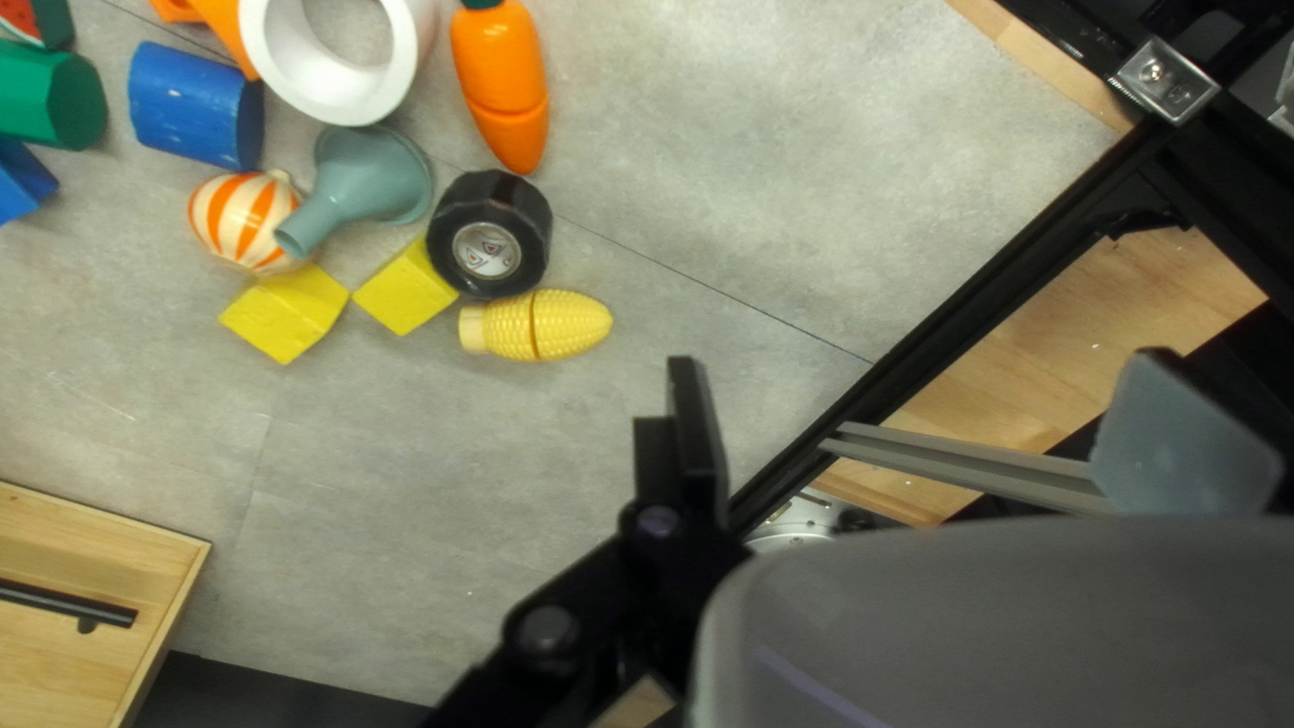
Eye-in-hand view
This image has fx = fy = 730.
Tell me if the toy corn would slide into a 1.6 centimetres opening without touching the sides. (Y/N)
N
How long is the toy corn from one end to the other (centimetres)? Digits only.
8.0
The black roll — how wide is it in reality (centimetres)? Digits only.
5.6
Who's closer to the camera, the carrot or the toy corn?
carrot
